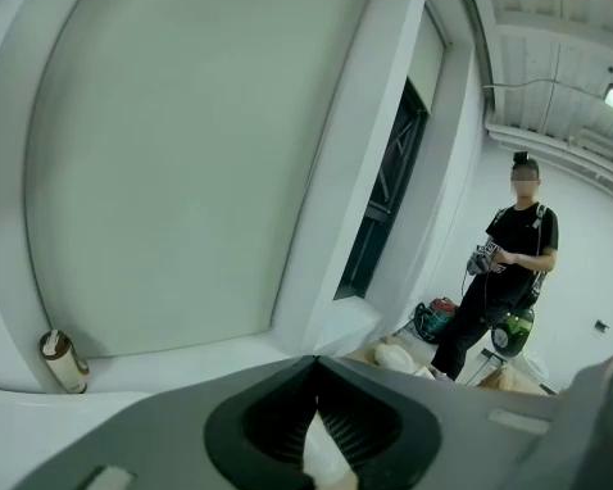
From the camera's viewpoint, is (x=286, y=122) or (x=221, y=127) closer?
(x=221, y=127)

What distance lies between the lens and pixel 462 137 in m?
1.05

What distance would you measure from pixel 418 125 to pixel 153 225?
1.53 meters

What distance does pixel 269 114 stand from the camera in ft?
1.68

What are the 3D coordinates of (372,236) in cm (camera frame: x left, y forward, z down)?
(-48.6, 137.9, -6.7)

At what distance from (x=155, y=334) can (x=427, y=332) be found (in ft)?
8.25

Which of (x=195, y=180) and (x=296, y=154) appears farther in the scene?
(x=296, y=154)

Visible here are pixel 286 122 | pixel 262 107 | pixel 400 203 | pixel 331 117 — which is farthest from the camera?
pixel 400 203

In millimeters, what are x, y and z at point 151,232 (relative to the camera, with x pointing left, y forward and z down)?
(399, 434, -40)

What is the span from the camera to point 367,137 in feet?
1.71

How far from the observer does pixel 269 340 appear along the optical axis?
30.18 inches

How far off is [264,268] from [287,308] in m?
0.20

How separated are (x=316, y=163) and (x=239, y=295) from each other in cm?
53.9

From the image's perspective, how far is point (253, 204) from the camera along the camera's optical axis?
0.59 metres

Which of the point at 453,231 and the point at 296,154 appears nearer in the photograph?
the point at 296,154

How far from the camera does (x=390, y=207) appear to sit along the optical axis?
125.7 cm

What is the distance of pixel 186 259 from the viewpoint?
51.4 centimetres

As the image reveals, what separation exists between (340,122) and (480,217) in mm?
2326

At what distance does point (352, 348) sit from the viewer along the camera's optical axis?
1.07 meters

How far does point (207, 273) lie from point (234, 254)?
10.3cm

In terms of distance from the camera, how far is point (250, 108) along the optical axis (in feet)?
1.56

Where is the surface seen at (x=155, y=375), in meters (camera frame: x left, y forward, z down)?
(0.487, 0.446, 0.394)

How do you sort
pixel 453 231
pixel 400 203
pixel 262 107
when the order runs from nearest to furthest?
pixel 262 107, pixel 400 203, pixel 453 231
